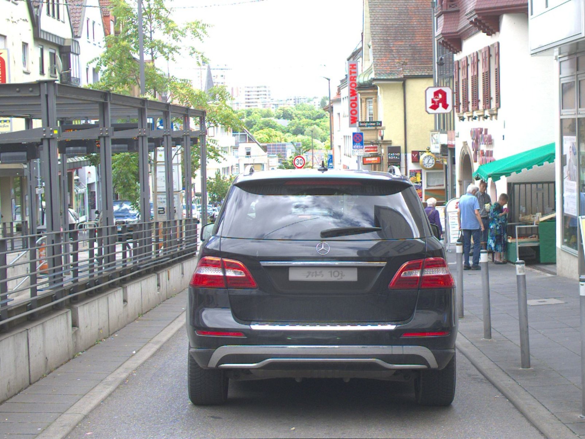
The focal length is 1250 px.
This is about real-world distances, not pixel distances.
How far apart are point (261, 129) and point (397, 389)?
75.7 feet

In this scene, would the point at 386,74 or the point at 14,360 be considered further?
the point at 386,74

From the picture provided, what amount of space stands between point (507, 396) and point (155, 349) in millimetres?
4216

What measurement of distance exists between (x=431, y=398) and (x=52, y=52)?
1997 inches

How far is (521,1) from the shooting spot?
27.9 meters

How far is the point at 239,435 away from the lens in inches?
318

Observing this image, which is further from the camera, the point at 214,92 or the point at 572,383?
the point at 214,92

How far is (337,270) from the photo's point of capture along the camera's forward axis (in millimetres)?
8104

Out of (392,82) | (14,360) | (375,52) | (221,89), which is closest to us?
(14,360)

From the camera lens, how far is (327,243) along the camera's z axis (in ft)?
26.7

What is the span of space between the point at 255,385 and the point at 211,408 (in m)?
0.35

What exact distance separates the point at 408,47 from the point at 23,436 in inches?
2293

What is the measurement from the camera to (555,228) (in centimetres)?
2582

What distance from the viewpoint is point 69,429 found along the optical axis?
323 inches

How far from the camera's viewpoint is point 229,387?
28.5 ft

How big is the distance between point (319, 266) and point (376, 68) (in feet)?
211

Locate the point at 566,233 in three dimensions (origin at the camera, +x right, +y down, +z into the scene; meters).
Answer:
(5.67, 0.29, 25.81)

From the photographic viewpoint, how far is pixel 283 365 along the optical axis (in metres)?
8.04

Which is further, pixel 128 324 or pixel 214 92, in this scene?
pixel 214 92

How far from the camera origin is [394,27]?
215 feet

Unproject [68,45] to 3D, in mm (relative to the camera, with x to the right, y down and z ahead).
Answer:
(-10810, -8336, 60679)

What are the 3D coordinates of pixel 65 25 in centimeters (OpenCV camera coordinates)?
(-1067, -910, 5917)

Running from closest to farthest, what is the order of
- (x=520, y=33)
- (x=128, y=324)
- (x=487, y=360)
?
1. (x=487, y=360)
2. (x=128, y=324)
3. (x=520, y=33)
